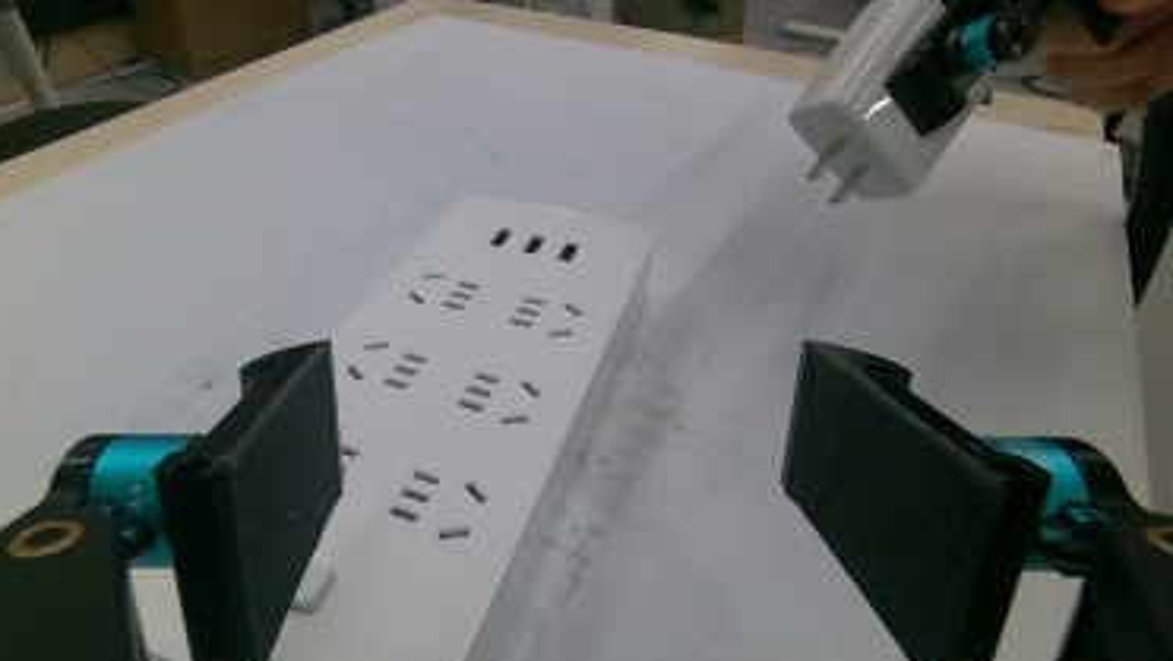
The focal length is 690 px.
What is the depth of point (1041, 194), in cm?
35.9
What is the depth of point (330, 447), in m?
0.108
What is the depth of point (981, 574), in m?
0.072
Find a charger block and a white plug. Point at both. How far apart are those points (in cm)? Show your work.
Charger block: at (482, 343), depth ≈ 22.7 cm
White plug: at (848, 118), depth ≈ 21.7 cm
Gap in the image plane ≈ 13.7 cm
Depth gap = 22.7 - 21.7 = 1.0 cm
Straight-line distance = sqrt(gap in the image plane^2 + depth gap^2) = sqrt(13.7^2 + 1.0^2) = 13.7 cm
